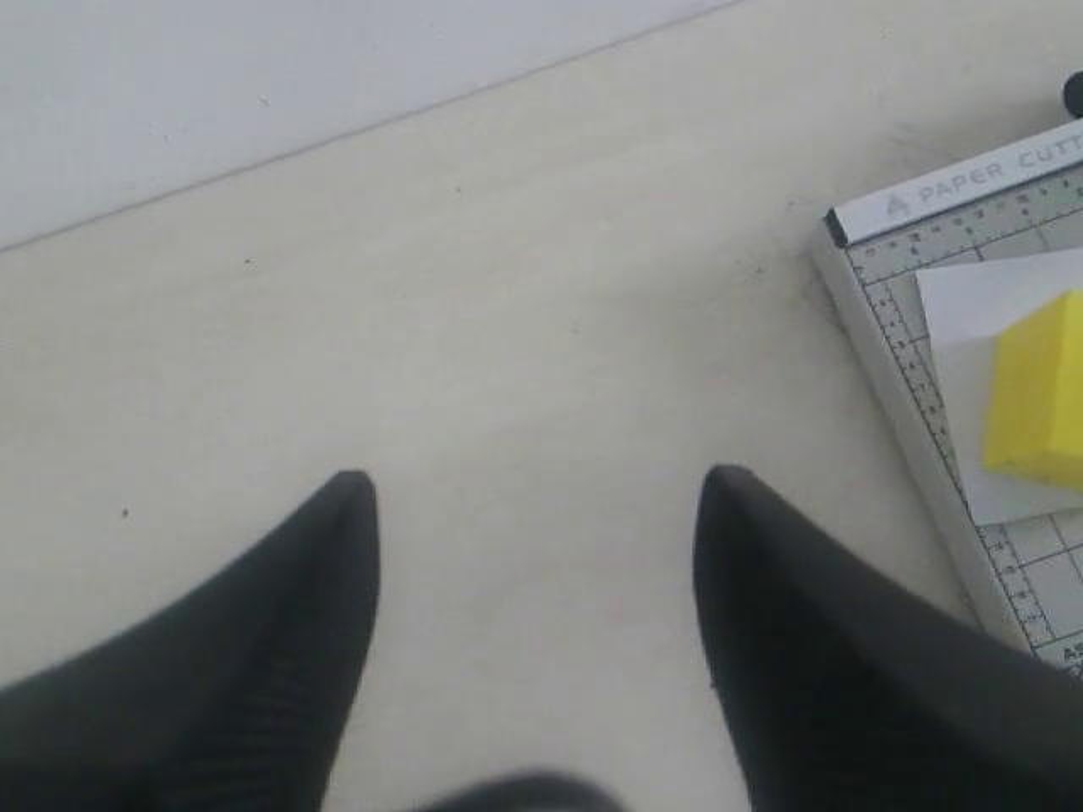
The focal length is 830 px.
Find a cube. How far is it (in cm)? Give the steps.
Pixel: (1036, 415)
Endpoints: (1033, 313), (1033, 479)
Size in the image = 479 - 313 = 166 px
True size ~ 6.4 cm
Distance from the camera = focal length * true size / size in the image = 830 * 6.4 / 166 = 32.0 cm
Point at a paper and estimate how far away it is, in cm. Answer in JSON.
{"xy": [972, 300], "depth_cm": 36.2}
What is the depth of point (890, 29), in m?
0.44
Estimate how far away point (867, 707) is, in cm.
7.0
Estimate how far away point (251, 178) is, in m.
0.48
